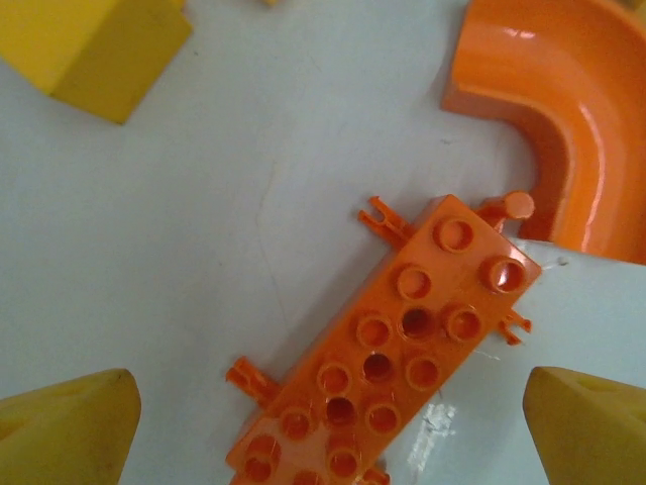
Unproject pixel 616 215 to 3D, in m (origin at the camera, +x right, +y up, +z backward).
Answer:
(0.079, 0.007, -0.106)

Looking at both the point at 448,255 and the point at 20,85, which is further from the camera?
the point at 20,85

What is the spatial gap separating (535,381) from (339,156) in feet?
0.259

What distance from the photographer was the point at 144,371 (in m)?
0.129

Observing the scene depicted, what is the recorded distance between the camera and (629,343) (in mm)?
119

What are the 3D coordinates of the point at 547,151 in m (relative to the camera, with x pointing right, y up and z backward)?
(0.062, 0.025, -0.109)

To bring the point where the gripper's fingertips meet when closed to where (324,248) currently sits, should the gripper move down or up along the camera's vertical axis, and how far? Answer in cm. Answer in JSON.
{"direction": "up", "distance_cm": 3.3}

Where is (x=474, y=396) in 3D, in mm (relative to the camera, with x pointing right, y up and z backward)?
(47, -48, -123)

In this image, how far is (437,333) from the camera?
103 millimetres

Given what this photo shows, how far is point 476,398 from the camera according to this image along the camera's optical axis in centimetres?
12.3

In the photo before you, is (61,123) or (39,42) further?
(61,123)

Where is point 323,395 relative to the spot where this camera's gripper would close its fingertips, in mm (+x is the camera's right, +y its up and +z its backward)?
(-2, -6, -13)

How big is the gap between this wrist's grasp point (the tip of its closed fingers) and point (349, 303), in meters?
0.027

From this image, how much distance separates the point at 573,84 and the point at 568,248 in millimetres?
44

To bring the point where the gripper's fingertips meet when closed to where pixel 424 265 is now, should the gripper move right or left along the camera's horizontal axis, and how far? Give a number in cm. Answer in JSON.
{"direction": "right", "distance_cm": 2.5}

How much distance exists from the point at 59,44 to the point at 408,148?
0.308 ft

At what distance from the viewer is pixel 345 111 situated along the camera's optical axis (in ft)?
0.394

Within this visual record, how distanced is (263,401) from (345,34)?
4.45 inches

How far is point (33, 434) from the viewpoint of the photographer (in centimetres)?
6.4

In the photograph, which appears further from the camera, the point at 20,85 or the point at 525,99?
the point at 20,85

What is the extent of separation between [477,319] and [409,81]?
0.234 feet

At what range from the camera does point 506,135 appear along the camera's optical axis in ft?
0.385

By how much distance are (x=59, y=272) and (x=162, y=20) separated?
3.35 inches

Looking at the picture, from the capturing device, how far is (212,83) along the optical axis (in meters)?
0.122

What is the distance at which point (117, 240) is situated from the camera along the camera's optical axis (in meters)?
0.127
